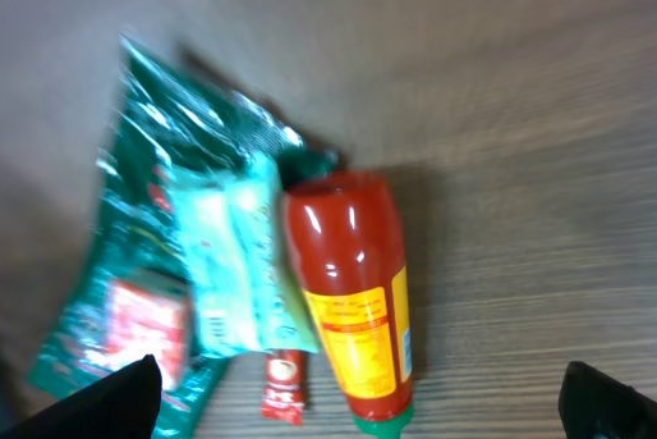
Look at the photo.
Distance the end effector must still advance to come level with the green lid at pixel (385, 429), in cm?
10.3
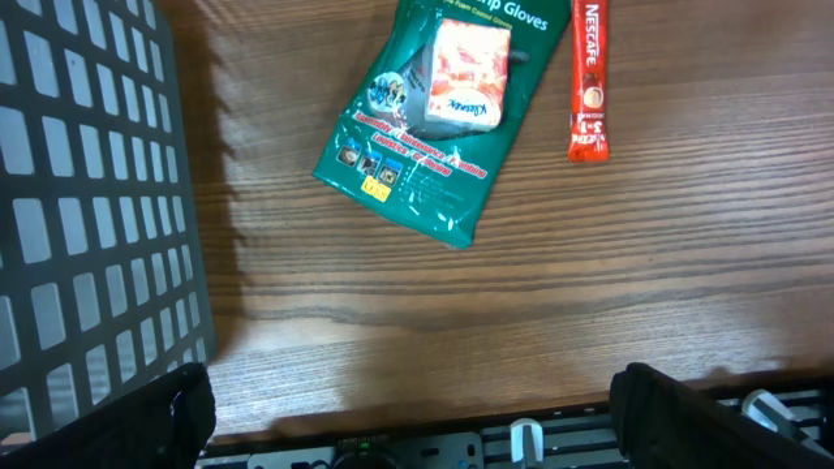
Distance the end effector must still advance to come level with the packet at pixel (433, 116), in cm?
24.7
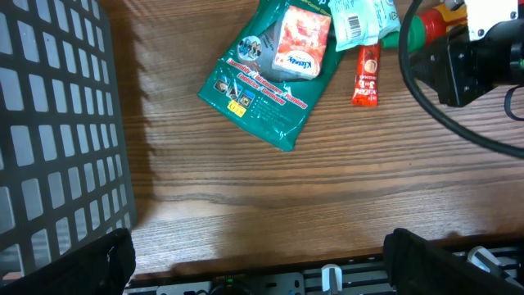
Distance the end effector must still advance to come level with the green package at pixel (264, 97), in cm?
25.6
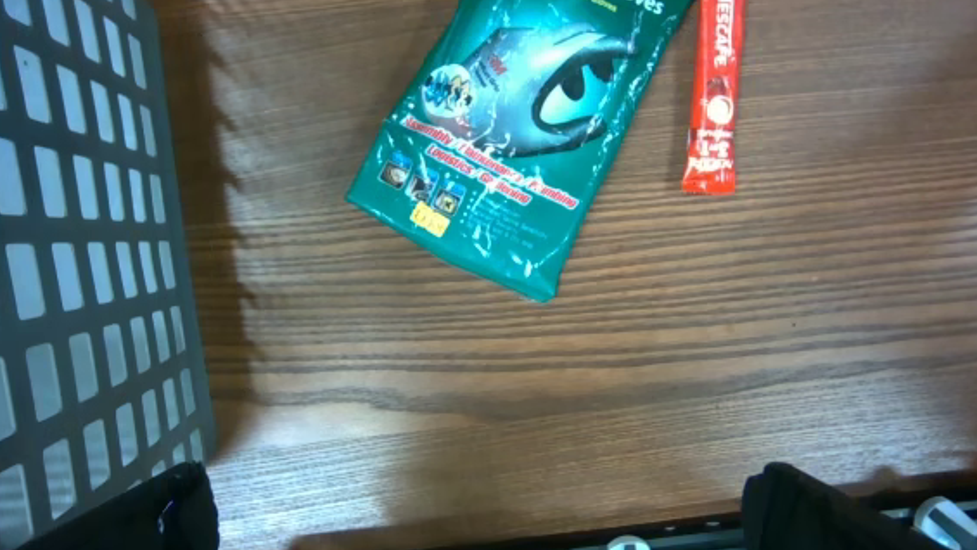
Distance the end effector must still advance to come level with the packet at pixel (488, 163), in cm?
26.4
